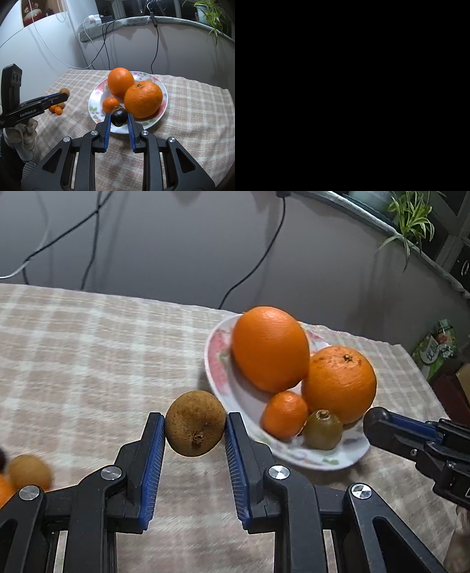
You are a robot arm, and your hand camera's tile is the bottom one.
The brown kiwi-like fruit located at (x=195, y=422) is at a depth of 11.3 centimeters.
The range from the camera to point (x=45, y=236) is 31.8 centimeters.
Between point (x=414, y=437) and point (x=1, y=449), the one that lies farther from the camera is point (x=414, y=437).
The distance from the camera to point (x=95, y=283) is 41.4 centimeters.
